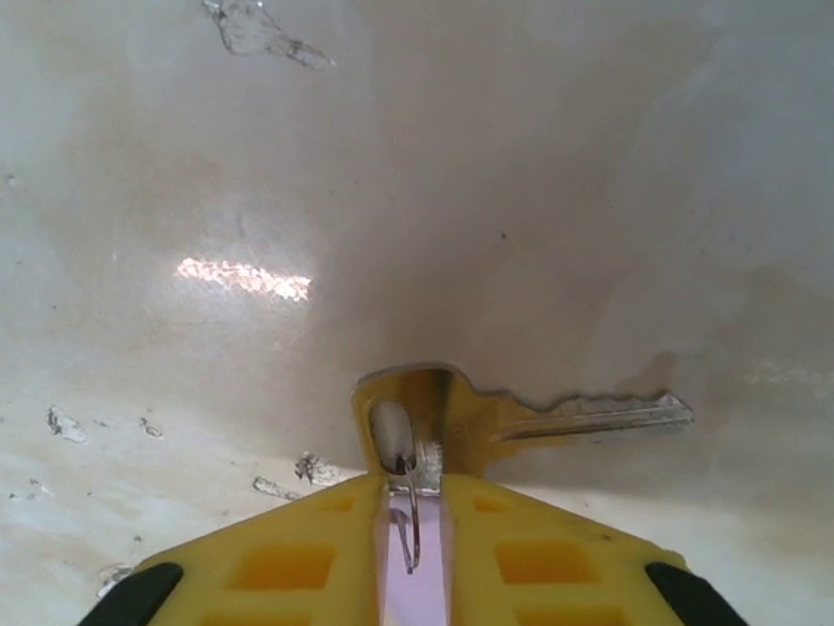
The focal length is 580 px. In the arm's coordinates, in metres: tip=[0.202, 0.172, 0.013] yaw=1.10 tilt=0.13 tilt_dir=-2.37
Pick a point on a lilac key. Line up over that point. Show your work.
Lilac key: at (574, 417)
Where the gripper would land: (420, 476)
Error right in the image ≈ 0.025 m
Error up in the image ≈ 0.013 m
Image right, in the arm's axes = (cos(yaw), sin(yaw)) = (cos(1.10), sin(1.10)) = (0.454, 0.891)
Image up, in the arm's axes = (-sin(yaw), cos(yaw)) = (-0.891, 0.454)
Move = error right × image right + error up × image up = 0.025 × (0.454, 0.891) + 0.013 × (-0.891, 0.454) = (0.000, 0.028) m
New position = tip + move = (0.202, 0.172) + (0.000, 0.028) = (0.202, 0.200) m
Distance to move = √(0.000² + 0.028²) = 0.028 m
Lined up already (within 0.02 m)? 0.028 ≥ 0.02, so no
